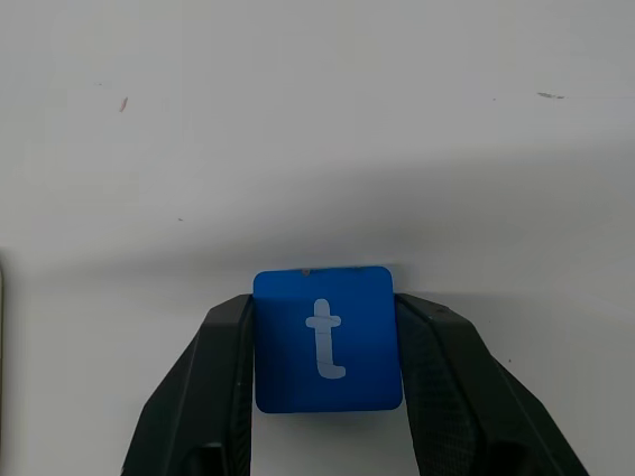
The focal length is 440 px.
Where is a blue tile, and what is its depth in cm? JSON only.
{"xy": [325, 333], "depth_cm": 9.0}
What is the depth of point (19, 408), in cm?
9.8
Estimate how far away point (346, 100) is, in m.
0.109
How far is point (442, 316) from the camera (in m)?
0.081
